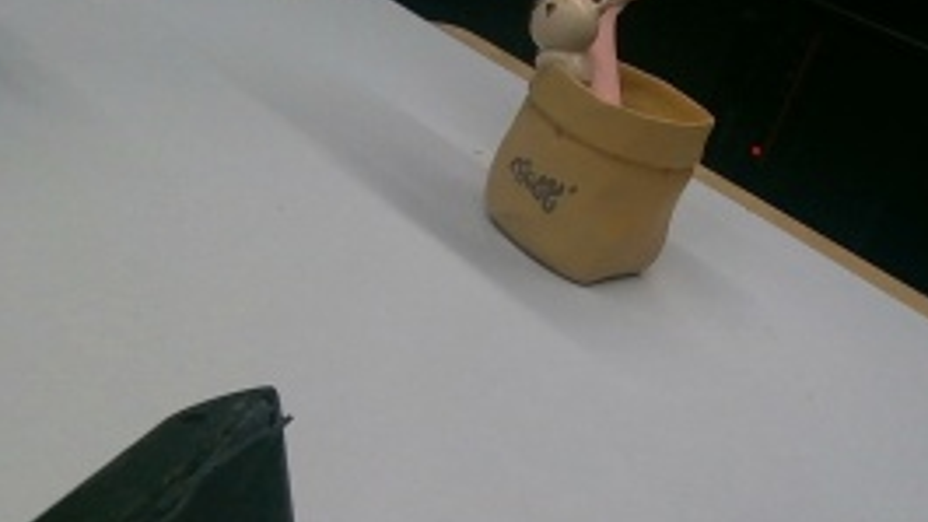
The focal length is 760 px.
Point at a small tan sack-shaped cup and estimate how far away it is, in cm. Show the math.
Location: (597, 159)
Endpoints: (513, 128), (672, 208)
Size in pixels = √((672 - 513)² + (208 - 128)²) = 178 px
Physical size ≈ 7.5 cm
Depth = focal length · physical size / size in pixels = 760 · 7.5 / 178 = 32.0 cm
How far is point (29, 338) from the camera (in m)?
0.205
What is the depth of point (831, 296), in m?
0.407
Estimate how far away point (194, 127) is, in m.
0.337
